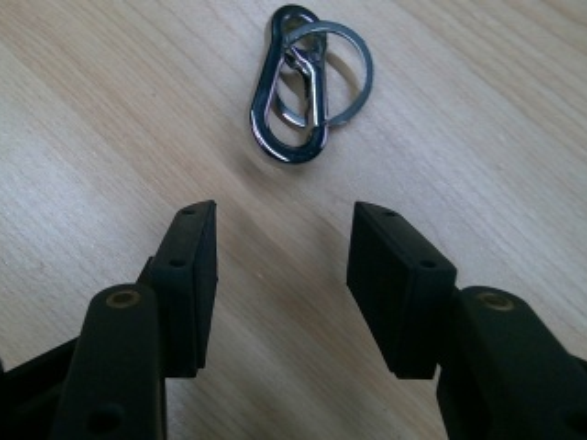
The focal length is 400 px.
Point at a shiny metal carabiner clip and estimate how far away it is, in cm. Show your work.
Pixel: (307, 59)
Endpoints: (257, 85), (324, 84)
Size in pixels = sqrt((324 - 257)^2 + (85 - 84)^2) = 67 px
Physical size ≈ 1.9 cm
Distance from the camera = focal length * physical size / size in pixels = 400 * 1.9 / 67 = 11.3 cm
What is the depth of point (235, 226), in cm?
11.6
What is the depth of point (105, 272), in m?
0.116
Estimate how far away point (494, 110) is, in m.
0.118
